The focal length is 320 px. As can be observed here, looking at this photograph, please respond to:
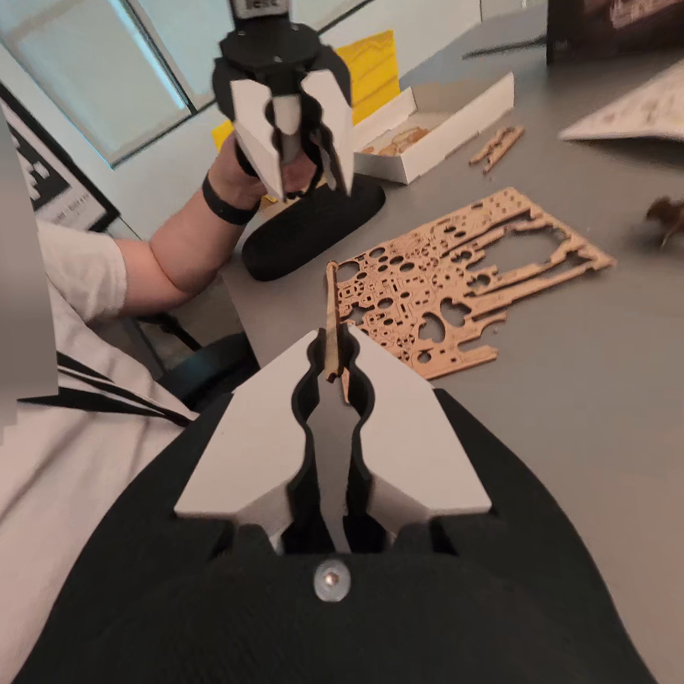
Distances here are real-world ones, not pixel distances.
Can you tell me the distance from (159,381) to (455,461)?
1.806 ft

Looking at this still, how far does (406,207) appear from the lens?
1.169 ft

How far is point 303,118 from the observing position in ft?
0.846

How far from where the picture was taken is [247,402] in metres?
0.090

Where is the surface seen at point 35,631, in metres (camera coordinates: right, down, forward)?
(-0.163, 0.155, 0.161)

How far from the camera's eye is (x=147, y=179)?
7.821ft

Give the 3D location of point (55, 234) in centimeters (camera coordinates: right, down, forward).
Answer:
(-32.4, -11.9, 36.3)

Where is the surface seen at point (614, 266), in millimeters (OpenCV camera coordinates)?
(170, -46, 206)

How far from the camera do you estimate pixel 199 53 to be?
223.1cm

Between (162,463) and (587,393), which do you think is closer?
(162,463)

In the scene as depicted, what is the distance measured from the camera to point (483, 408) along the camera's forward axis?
0.178 meters

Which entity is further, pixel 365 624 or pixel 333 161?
pixel 333 161

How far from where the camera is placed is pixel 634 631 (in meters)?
0.107

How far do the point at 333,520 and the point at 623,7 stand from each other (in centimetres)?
56.1

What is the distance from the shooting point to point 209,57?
7.431 feet

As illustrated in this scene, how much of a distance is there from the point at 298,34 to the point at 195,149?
2.686 m

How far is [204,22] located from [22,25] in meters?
0.992

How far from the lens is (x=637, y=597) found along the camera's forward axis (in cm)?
11.2

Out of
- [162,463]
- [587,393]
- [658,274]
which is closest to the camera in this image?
[162,463]

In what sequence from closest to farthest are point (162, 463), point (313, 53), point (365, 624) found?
point (365, 624) → point (162, 463) → point (313, 53)

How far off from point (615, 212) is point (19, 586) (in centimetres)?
43.0

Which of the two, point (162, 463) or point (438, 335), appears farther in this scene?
point (438, 335)

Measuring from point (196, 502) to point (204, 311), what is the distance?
2119 millimetres
